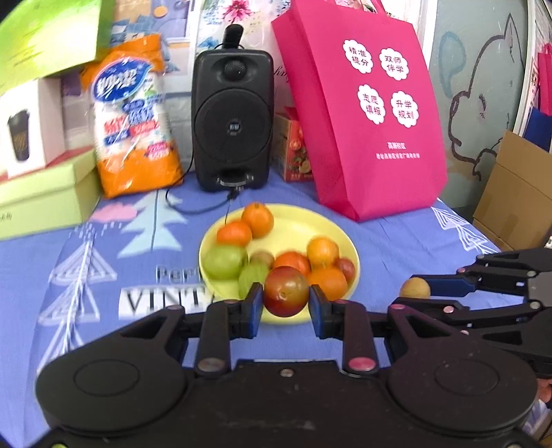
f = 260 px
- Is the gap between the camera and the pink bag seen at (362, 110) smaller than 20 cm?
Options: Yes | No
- No
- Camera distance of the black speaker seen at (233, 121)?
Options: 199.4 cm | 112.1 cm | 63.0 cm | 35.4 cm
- 35.4 cm
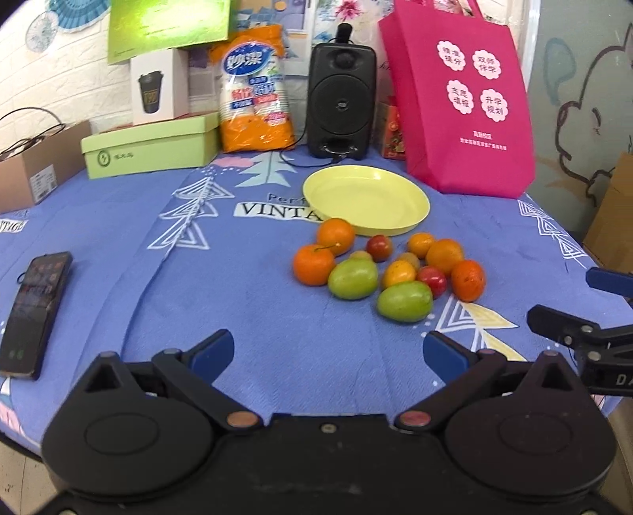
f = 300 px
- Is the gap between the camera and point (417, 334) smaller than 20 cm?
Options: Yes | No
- No
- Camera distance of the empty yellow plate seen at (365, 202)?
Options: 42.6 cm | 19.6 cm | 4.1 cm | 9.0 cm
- 42.6 cm
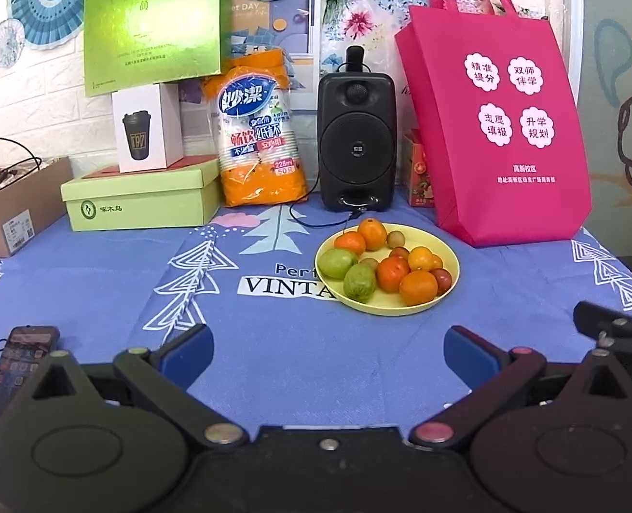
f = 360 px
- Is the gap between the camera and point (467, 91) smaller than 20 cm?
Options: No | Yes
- No
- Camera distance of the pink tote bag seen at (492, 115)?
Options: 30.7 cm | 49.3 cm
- 49.3 cm
